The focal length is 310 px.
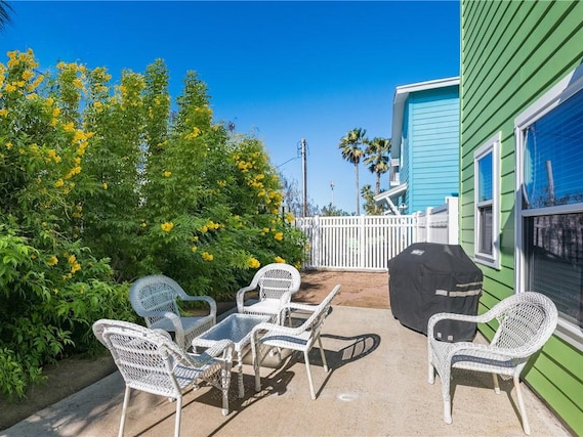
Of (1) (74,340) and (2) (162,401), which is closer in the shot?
(2) (162,401)

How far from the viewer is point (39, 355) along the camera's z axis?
8.14 ft

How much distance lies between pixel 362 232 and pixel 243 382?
21.2ft

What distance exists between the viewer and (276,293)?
12.3ft

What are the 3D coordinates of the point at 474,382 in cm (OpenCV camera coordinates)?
(148, 132, 253)

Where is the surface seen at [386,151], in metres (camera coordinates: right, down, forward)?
(7.05, -4.93, 23.17)

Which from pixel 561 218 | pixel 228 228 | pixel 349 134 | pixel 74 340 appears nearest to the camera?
pixel 561 218

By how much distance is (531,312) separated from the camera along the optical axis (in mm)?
2109

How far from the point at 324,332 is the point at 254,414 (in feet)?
5.93

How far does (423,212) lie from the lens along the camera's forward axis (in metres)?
7.60

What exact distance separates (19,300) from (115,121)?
2214 mm

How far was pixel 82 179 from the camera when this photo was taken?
10.2ft

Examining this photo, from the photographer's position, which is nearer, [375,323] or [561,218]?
[561,218]

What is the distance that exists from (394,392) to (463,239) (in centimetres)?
289

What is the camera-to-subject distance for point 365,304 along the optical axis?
5178mm

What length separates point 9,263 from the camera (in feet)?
6.87

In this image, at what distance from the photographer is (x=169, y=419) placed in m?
2.08

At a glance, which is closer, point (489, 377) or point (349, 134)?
point (489, 377)

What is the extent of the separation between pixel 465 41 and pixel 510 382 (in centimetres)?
461

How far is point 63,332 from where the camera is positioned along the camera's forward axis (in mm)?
2699

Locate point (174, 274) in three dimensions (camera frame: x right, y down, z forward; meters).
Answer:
(-1.60, 0.77, 4.30)

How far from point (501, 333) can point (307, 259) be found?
647cm

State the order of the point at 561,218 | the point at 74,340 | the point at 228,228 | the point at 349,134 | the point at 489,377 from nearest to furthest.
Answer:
the point at 561,218, the point at 489,377, the point at 74,340, the point at 228,228, the point at 349,134
